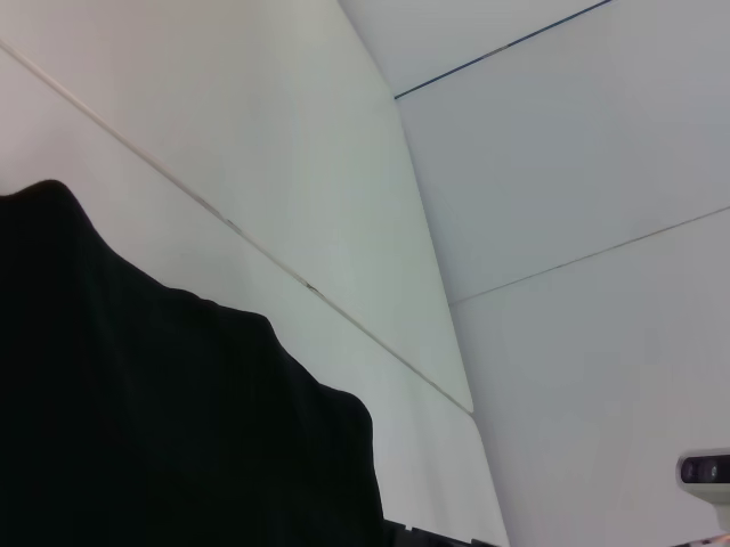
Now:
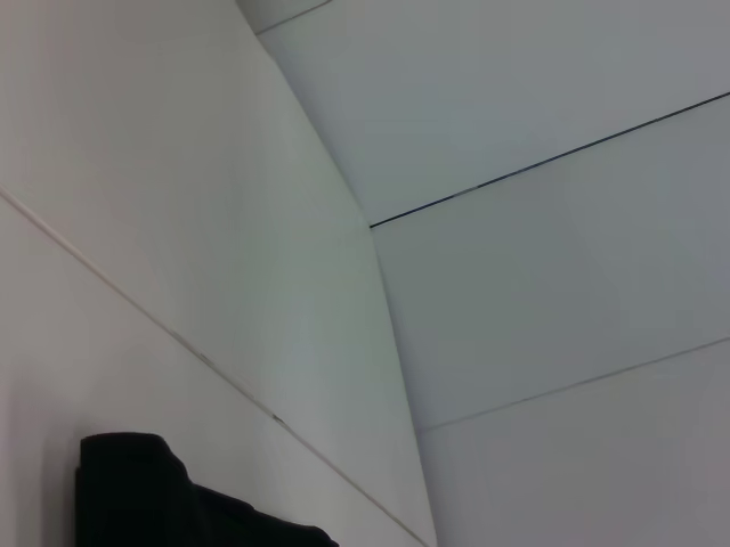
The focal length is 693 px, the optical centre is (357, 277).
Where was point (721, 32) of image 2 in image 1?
out of view
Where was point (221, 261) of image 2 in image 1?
[241, 128]
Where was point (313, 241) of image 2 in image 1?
[335, 110]
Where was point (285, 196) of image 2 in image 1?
[303, 63]
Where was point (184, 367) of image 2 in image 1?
[211, 233]
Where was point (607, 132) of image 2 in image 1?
out of view
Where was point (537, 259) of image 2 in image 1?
[572, 120]
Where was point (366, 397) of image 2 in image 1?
[398, 268]
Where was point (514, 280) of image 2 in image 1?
[548, 144]
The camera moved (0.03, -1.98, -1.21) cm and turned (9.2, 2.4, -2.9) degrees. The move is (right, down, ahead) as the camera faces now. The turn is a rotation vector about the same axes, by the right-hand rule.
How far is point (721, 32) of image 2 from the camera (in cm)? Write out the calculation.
Match in image 1: out of view, so can't triangulate
Depth: about 99.9 cm
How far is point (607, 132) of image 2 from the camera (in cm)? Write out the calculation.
Match in image 1: out of view, so can't triangulate
Depth: about 109.4 cm
